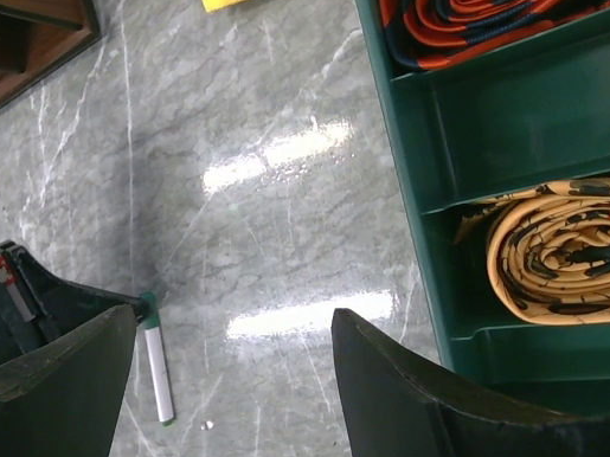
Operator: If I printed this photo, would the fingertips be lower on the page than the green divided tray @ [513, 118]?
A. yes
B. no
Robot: A.
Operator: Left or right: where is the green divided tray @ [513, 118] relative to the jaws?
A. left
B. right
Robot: B.
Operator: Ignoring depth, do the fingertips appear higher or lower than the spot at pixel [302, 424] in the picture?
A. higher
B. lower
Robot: A.
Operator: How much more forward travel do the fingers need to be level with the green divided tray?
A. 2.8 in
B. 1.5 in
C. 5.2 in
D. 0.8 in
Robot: C.
